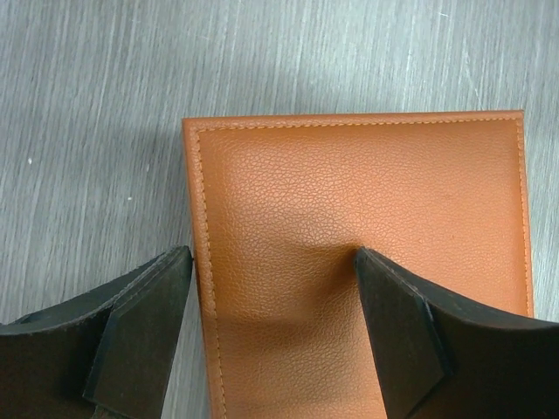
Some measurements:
Tell me the sideways offset of the brown leather box at (292,192) relative to the end effector. 0.8 cm right
Along the gripper's forward direction, how far do the fingertips have left to the brown leather box at (292,192)? 1.7 cm
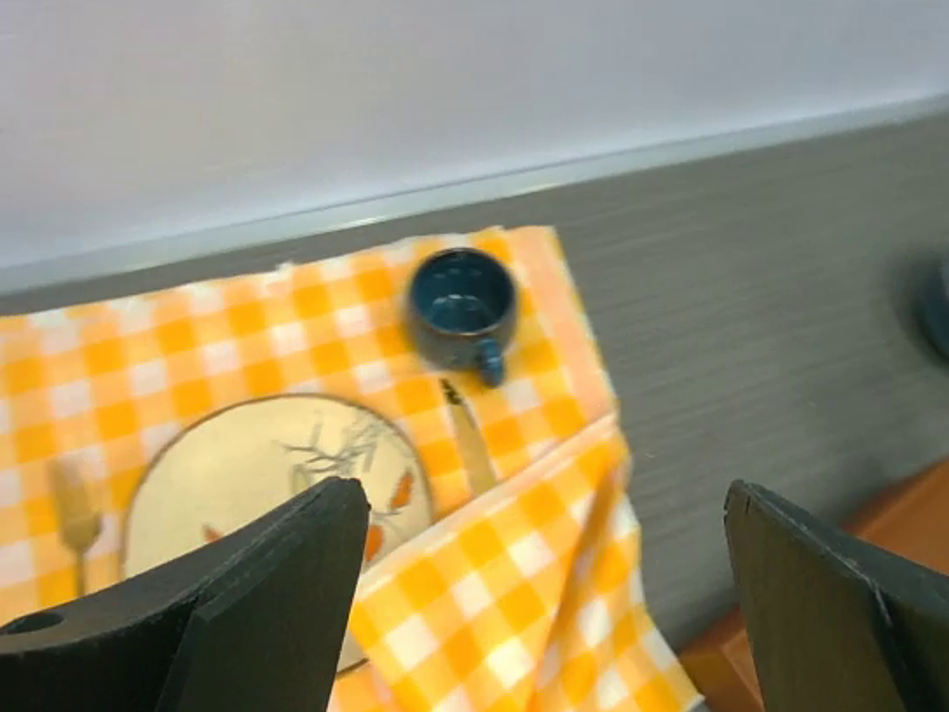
Tell me the sideways offset of the brown leather box at (935,519) relative to the end effector. 25.6 cm right
Along the gripper's forward direction, how far do the fingertips have left to the brown leather box at (935,519)? 15.1 cm
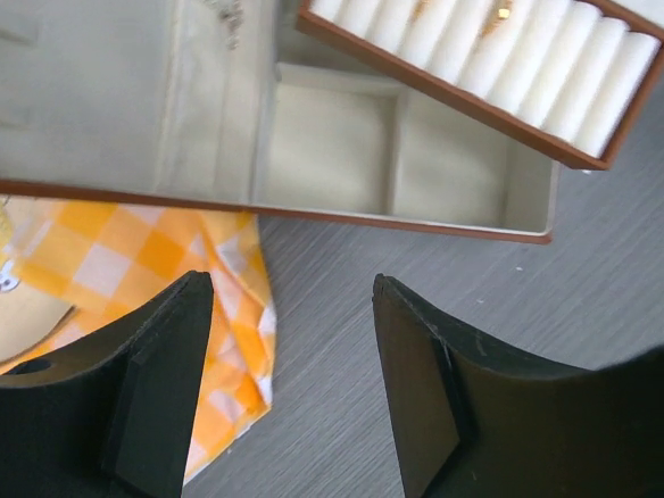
Tell me the sideways offset of the brown box at (316,26) relative to the end effector. 1.1 cm right
Along the gripper's forward direction, how far do the fingertips have left to the brown box at (316,26)? 10.1 cm
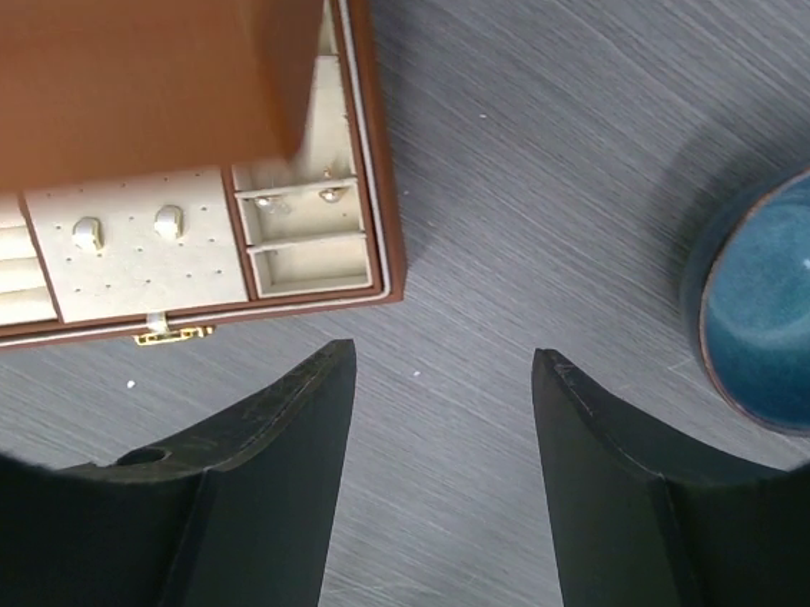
Tell me the sideways offset of the blue bowl at (794,284) relative to the end effector. 20.0 cm right
Along the gripper's forward direction, how far do the fingertips have left to the blue bowl at (794,284)? 12.7 cm
